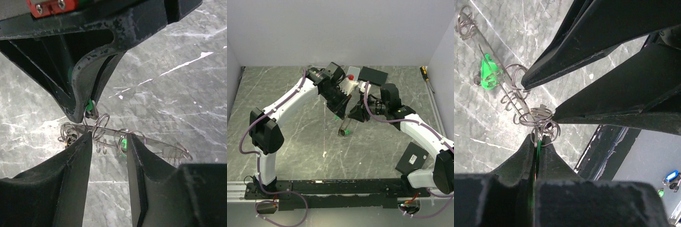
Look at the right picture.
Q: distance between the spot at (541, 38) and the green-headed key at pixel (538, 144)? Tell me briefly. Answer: Close to 22.1cm.
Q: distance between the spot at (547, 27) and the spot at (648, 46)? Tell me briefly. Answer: Close to 21.2cm.
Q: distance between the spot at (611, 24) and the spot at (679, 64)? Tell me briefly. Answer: Close to 4.3cm.
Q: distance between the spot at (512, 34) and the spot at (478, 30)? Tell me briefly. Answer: Close to 4.5cm.
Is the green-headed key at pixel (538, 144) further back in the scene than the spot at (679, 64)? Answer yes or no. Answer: yes
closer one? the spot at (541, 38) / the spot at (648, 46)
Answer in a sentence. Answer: That's the spot at (648, 46).
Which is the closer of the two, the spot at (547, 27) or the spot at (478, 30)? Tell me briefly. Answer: The spot at (478, 30), by the look of it.
